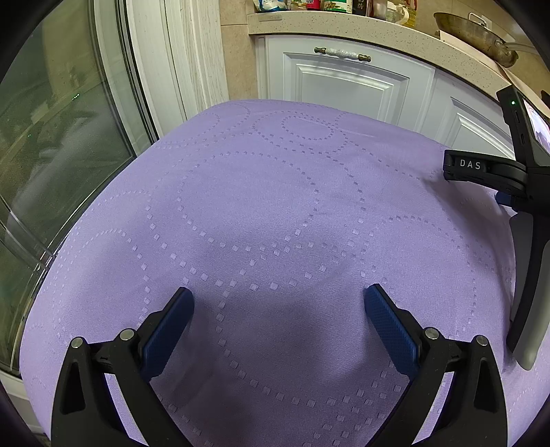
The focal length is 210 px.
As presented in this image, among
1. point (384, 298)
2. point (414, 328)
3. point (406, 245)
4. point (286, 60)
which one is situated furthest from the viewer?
point (286, 60)

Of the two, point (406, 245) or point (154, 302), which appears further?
point (406, 245)

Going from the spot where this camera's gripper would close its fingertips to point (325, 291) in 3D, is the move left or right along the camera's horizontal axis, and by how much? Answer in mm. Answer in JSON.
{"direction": "right", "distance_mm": 26}

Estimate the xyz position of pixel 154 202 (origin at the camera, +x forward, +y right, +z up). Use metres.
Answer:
(0.147, -0.099, 0.023)

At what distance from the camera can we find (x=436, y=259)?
0.118 meters

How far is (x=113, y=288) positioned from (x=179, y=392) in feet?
0.260

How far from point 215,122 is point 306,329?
242mm

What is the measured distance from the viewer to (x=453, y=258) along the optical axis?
11.7 cm

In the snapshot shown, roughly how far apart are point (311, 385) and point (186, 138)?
0.252 metres

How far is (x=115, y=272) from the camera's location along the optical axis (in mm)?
110

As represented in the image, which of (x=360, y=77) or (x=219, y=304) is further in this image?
(x=360, y=77)

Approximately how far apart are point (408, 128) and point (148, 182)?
50.6cm

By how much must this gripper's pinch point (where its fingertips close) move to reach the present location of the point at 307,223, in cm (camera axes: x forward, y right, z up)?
(0.4, 1.9, 4.0)

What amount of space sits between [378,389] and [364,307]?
0.158 ft

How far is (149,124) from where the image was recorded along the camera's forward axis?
0.319 metres

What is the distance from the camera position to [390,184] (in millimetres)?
160

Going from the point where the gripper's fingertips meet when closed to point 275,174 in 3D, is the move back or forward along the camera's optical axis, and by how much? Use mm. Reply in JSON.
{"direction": "forward", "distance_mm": 33}

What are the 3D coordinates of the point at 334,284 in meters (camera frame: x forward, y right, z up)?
(0.111, 0.031, -0.030)

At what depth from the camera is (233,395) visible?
0.253ft

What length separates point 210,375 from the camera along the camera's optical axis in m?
0.083

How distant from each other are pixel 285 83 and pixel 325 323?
534 millimetres

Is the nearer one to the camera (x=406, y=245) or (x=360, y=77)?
(x=406, y=245)

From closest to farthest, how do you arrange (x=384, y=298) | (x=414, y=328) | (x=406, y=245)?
(x=414, y=328) → (x=384, y=298) → (x=406, y=245)

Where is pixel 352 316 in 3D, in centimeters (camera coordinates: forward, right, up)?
(10.1, 3.9, -4.5)

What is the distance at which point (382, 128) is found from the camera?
0.227 meters

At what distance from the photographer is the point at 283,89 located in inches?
17.73

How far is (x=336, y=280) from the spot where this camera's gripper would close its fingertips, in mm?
38
